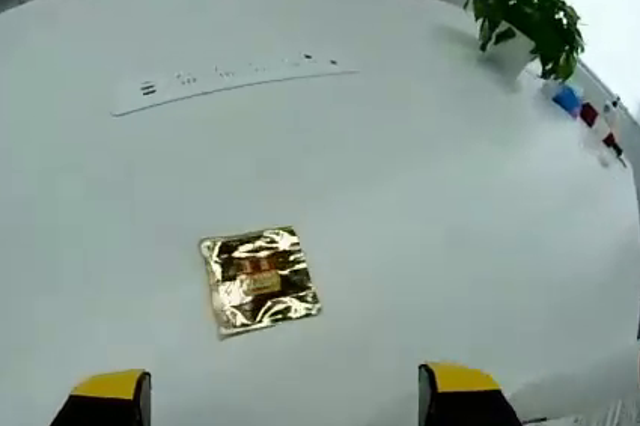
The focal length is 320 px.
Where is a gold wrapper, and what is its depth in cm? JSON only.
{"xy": [261, 280], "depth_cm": 19.3}
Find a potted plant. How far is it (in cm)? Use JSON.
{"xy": [505, 2], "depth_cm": 47.3}
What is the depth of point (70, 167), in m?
0.211
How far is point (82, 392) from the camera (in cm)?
7.5
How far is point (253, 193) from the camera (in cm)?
22.9
